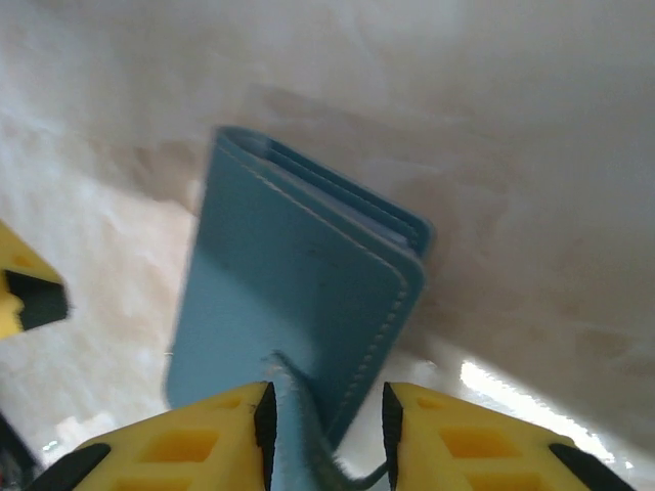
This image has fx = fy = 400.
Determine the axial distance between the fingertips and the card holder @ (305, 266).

It's 1.7 cm.

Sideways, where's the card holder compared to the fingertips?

0.6 cm left or so.

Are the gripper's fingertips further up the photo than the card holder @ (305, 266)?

No.

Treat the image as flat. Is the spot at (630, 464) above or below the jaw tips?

The spot at (630, 464) appears below the jaw tips in the image.

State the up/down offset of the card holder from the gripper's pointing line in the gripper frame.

About 2.7 cm up.

